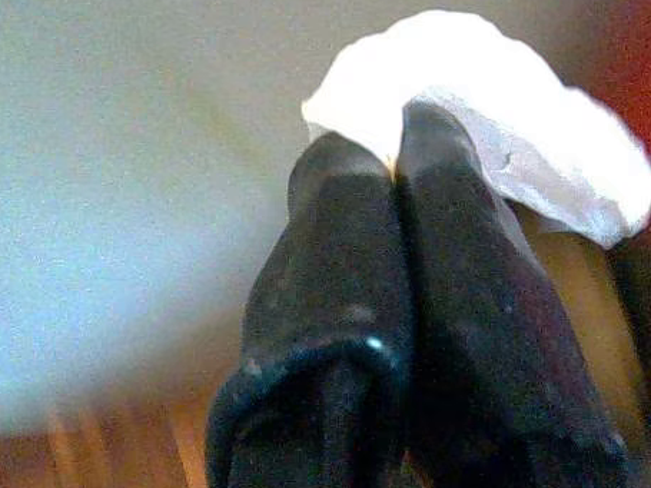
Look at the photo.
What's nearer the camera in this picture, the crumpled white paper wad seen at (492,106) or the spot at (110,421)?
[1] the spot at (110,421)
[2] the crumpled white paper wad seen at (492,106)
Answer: [2]
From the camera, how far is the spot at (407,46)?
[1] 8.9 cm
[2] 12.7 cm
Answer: [1]
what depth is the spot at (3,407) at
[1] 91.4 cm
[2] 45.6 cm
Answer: [1]
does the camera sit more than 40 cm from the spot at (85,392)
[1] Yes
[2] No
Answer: [1]
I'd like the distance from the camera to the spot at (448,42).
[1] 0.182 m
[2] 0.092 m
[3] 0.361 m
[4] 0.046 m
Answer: [2]
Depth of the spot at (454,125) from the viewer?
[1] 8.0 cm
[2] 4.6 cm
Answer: [1]
